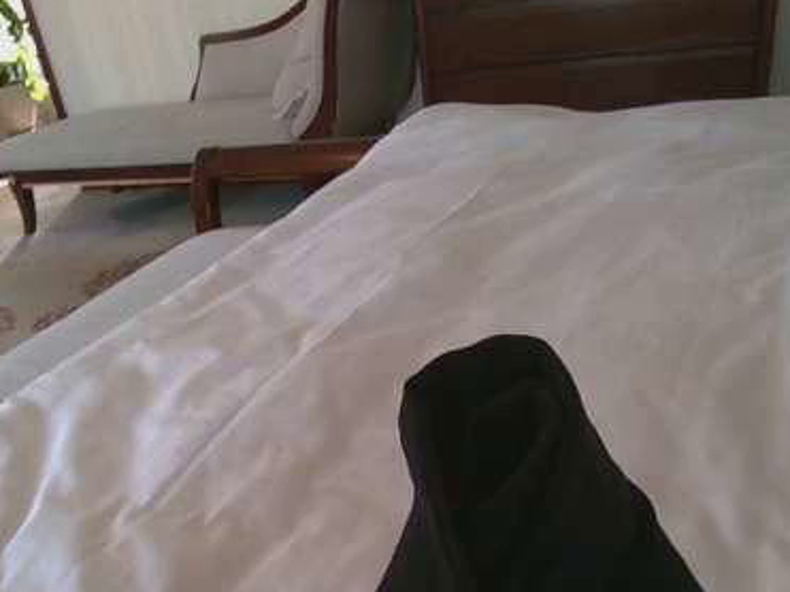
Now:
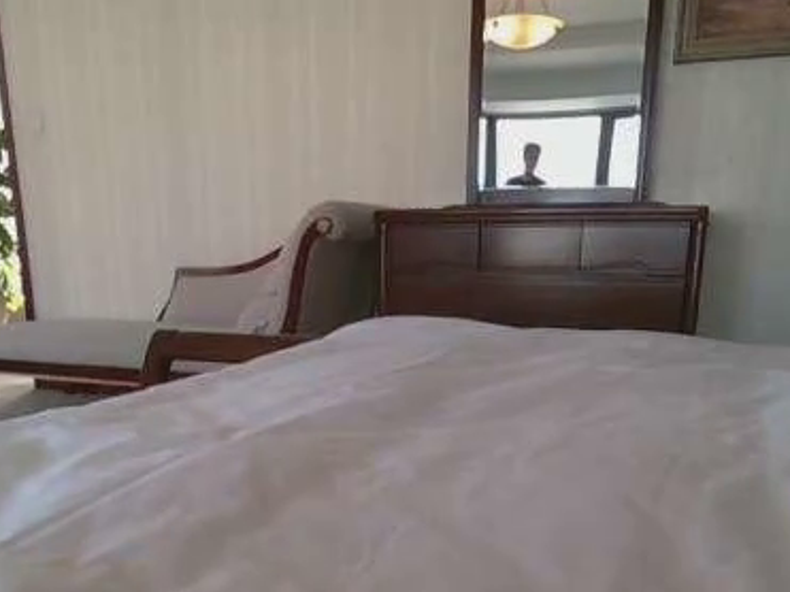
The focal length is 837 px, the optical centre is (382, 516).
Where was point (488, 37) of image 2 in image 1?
out of view
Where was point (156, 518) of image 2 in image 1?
[256, 462]
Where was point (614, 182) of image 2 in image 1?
out of view
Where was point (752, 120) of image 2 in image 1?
out of view
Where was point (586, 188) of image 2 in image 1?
out of view
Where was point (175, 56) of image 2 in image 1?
out of view
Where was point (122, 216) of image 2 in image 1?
out of view
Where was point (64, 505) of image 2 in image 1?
[182, 456]
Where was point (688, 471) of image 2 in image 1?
[705, 347]
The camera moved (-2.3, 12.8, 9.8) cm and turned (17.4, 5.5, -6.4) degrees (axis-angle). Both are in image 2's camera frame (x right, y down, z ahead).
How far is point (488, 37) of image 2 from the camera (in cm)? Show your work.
In image 1: out of view, so can't triangulate
Estimated depth: about 313.3 cm
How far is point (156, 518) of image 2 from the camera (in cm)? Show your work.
In image 1: (256, 462)
Lens distortion: small
Corrected for the turn = (256, 462) rotated by (-17.4, -5.5, 6.4) degrees = (160, 702)
Disparity in y = 702 - 518 = 184 px
Pixels from centre = 702 - 516 = 186 px
Depth = (focal length * move down - pixels from centre * move ahead) / disparity = (837 * 12.8 - 186 * 9.8) / 184 = (10713.6 - 1822.8) / 184 = 8890.8 / 184 = 48.3 cm
